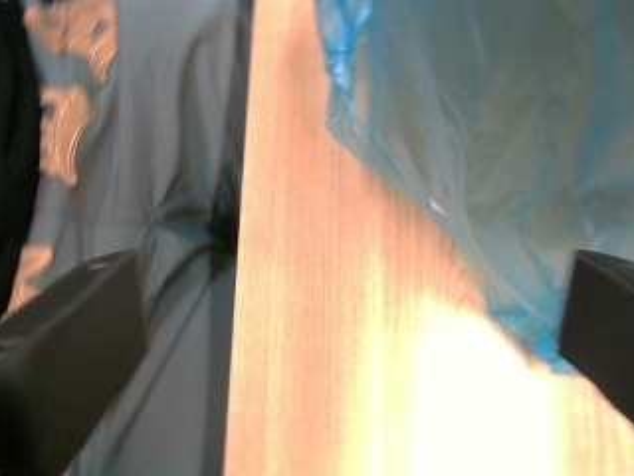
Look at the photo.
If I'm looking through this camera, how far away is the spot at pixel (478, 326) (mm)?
234

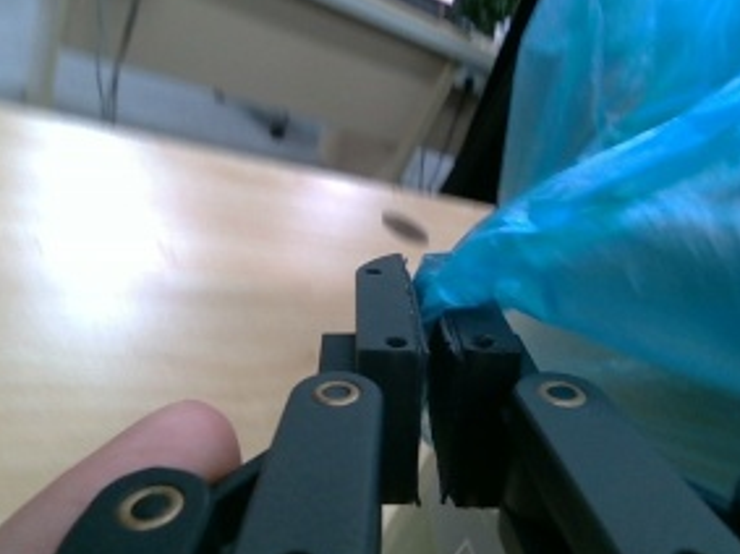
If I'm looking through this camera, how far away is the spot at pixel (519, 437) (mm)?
70

